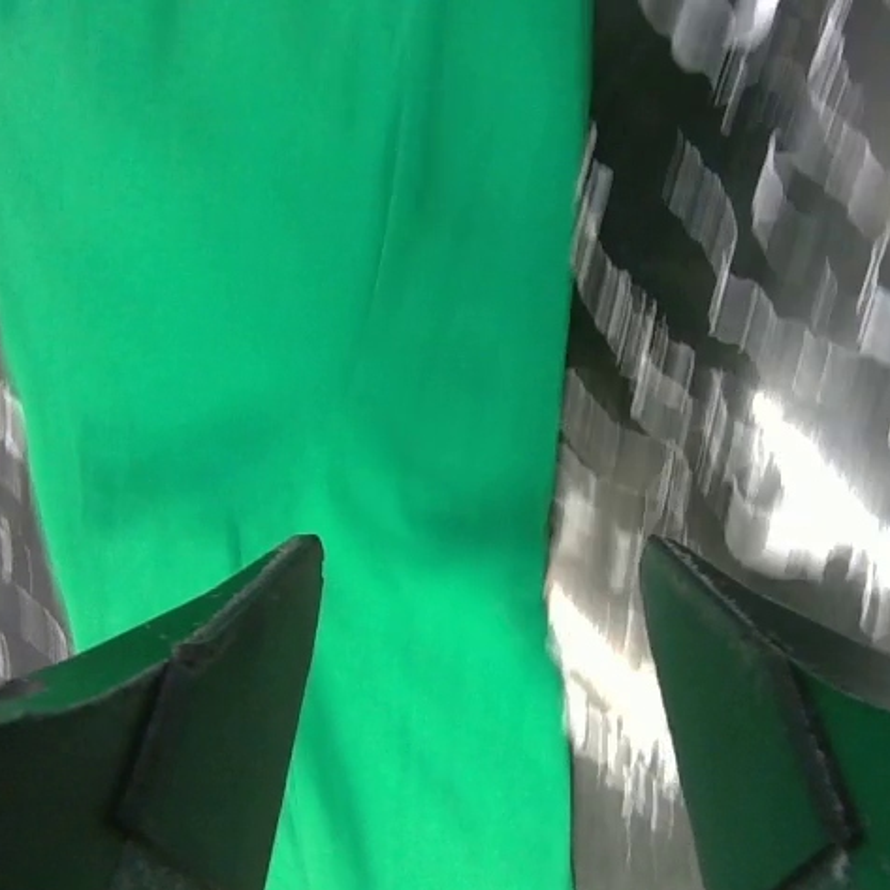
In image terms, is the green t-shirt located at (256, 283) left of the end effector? Yes.
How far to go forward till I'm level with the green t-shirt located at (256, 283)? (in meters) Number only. 0.120
